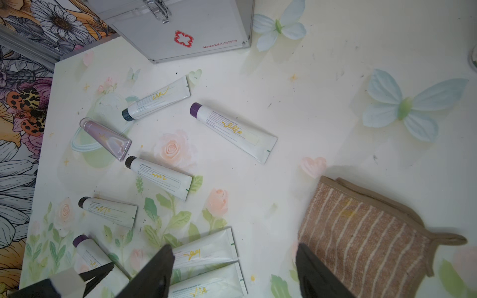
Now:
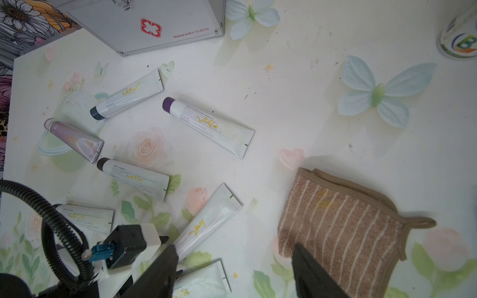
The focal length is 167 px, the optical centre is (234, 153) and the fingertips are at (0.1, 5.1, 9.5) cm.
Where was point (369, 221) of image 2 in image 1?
[394, 234]
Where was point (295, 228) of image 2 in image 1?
[316, 235]
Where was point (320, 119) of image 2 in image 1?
[344, 130]
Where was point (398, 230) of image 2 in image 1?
[425, 245]
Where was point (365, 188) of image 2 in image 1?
[390, 200]
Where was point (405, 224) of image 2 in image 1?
[433, 239]
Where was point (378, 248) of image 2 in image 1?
[403, 262]
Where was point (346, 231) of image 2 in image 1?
[369, 242]
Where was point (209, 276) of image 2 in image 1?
[227, 276]
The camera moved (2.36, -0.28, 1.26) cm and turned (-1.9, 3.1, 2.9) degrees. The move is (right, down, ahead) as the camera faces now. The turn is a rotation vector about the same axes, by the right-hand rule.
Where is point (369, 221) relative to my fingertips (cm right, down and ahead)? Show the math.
Match in image 1: (394, 234)
Lens distortion: small
Without the rotation = (394, 234) rotated by (1.9, -3.1, -2.9) degrees = (379, 216)
Parallax in x = 379 - 369 = 10 px
Pixels from centre = 379 - 234 = 145 px
Depth = (focal length × move right - pixels from centre × move ahead) / parallax = (167 × 2.36 - 145 × 1.26) / 10 = (394.12 - 182.7) / 10 = 211.42 / 10 = 21.1 cm
Right of the camera ≈ 17.0 cm
Down from the camera ≈ 8.1 cm
Offset = (right, down, depth) - fingertips = (17.0, 8.1, 21.1) - (0.1, 5.1, 9.5) = (16.9, 3.0, 11.6) cm
Would the fingertips close on that exact spot? no
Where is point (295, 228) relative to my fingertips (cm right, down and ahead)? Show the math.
Match in image 1: (316, 235)
Lens distortion: small
Without the rotation = (316, 235) rotated by (1.9, -3.1, -2.9) degrees = (308, 222)
Parallax in x = 308 - 295 = 13 px
Pixels from centre = 308 - 234 = 74 px
Depth = (focal length × move right - pixels from centre × move ahead) / parallax = (167 × 2.36 - 74 × 1.26) / 13 = (394.12 - 93.24) / 13 = 300.88 / 13 = 23.1 cm
Right of the camera ≈ 8.4 cm
Down from the camera ≈ 9.7 cm
Offset = (right, down, depth) - fingertips = (8.4, 9.7, 23.1) - (0.1, 5.1, 9.5) = (8.3, 4.6, 13.6) cm
Would the fingertips close on that exact spot? no
